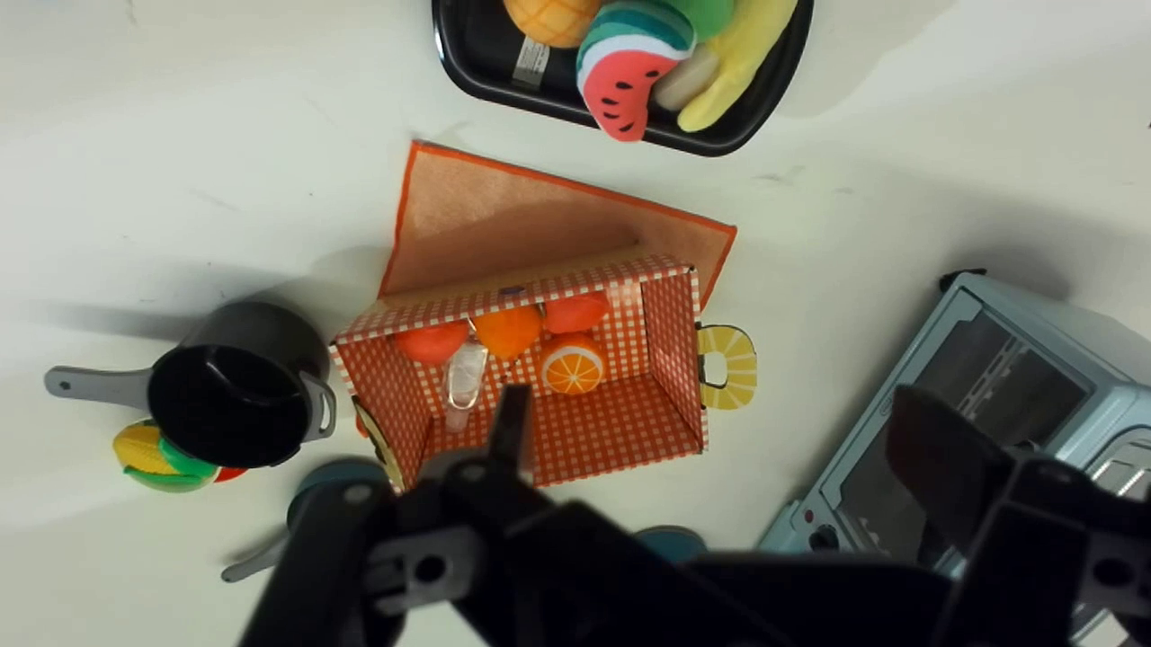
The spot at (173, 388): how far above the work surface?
2.3 in
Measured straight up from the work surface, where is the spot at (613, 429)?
2.6 in
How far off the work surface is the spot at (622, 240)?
0.0 in
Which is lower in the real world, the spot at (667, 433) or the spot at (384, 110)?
the spot at (384, 110)
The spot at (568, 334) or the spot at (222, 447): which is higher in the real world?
the spot at (222, 447)
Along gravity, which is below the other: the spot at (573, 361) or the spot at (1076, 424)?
the spot at (573, 361)
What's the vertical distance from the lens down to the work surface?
19.7 in
